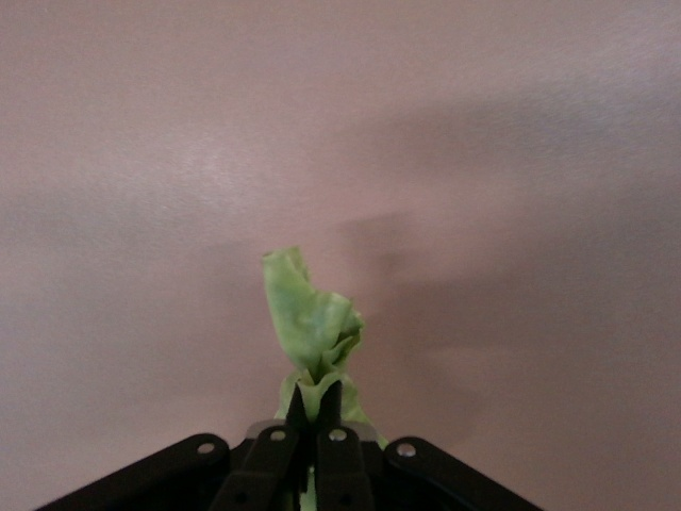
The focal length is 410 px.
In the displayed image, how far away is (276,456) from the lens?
0.109 m

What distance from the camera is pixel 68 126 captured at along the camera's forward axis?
0.205 metres

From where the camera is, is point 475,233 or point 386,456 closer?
point 386,456

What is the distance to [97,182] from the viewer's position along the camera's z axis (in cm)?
21.1

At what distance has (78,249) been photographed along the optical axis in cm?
22.0

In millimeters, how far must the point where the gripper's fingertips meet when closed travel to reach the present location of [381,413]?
79

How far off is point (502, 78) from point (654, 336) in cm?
15.4

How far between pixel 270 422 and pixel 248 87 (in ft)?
0.491

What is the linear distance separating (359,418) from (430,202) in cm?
10.7

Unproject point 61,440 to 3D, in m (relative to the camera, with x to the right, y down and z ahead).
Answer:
(-0.174, 0.111, 0.251)

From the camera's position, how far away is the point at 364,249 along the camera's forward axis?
210 mm

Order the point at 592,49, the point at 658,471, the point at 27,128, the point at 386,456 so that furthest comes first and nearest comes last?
the point at 658,471, the point at 27,128, the point at 592,49, the point at 386,456

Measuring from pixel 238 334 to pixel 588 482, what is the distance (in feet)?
0.713

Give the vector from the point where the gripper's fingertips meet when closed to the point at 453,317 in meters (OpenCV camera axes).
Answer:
(0.068, -0.032, 0.052)

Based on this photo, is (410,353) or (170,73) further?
(410,353)

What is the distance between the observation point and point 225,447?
0.374 feet

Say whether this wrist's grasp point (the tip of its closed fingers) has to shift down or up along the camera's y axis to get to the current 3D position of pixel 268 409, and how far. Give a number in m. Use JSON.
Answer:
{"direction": "down", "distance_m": 0.023}

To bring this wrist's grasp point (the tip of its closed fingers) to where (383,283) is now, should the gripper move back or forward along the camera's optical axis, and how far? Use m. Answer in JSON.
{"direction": "forward", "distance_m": 0.050}

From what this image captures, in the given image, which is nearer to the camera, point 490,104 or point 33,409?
point 490,104

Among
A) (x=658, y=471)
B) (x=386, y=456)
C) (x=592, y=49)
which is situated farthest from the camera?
(x=658, y=471)

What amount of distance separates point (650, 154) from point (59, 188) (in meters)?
0.293

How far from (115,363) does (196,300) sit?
0.065 meters

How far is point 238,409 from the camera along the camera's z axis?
23.8cm

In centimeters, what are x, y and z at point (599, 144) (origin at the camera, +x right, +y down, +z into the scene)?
(12.0, -5.4, 19.1)

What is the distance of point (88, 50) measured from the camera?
0.196 m

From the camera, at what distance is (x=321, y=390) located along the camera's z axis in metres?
0.140

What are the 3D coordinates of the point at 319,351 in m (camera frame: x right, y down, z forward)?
(-0.008, 0.032, 0.144)
